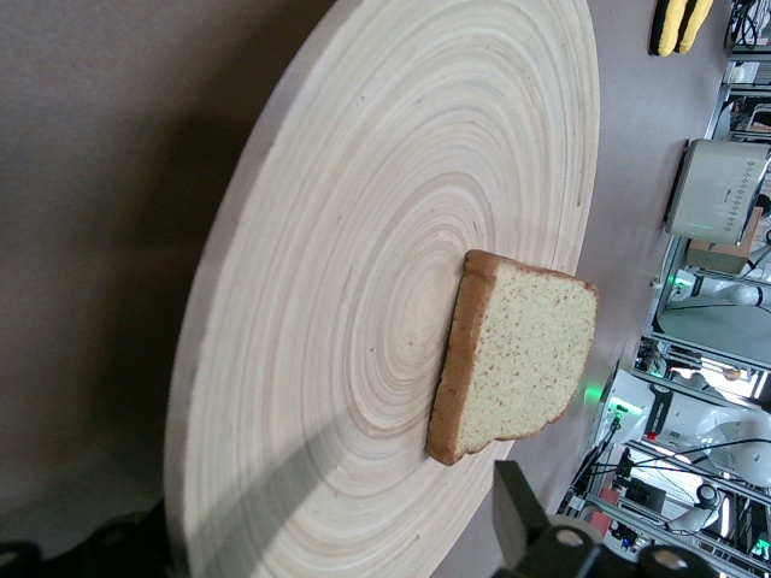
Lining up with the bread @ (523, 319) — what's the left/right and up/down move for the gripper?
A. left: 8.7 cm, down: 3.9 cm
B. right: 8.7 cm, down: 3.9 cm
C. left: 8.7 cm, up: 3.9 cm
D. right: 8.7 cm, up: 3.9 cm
D

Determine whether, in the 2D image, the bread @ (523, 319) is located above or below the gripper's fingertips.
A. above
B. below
A

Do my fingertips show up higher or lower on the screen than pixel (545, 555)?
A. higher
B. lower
A

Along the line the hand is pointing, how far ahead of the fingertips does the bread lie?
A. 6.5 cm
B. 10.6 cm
B

